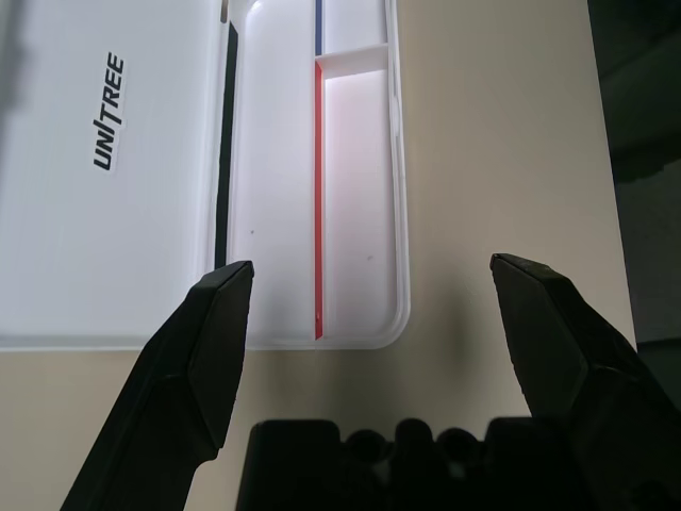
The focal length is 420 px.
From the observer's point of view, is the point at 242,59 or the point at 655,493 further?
the point at 242,59

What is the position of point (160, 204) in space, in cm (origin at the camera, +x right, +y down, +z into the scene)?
(-7.9, -2.3, 18.2)

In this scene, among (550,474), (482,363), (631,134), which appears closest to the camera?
(550,474)

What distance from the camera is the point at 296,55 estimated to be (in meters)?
0.22

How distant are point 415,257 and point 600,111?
103mm

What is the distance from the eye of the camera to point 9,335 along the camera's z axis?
13.6cm

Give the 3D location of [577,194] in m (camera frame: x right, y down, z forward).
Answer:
(0.099, -0.027, 0.175)

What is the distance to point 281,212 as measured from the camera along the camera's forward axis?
0.650ft

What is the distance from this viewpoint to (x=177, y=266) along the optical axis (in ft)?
0.60

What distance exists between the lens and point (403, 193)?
187mm

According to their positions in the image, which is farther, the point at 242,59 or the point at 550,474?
the point at 242,59

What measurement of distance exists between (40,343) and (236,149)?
0.12 m

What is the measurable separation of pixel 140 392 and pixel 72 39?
0.532ft

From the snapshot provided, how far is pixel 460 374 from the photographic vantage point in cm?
16.8

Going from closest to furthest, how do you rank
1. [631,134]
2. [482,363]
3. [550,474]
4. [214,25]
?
[550,474], [482,363], [214,25], [631,134]

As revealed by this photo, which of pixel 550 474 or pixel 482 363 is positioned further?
pixel 482 363

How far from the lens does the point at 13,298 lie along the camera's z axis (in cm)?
13.8

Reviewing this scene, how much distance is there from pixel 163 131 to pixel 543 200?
6.69 inches

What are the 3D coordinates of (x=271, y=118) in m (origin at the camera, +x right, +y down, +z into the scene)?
(-0.035, -0.070, 0.211)

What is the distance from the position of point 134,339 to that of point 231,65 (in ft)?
0.48

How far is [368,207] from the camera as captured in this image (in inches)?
7.52

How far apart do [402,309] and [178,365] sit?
11.1 centimetres

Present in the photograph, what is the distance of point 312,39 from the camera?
21.6cm
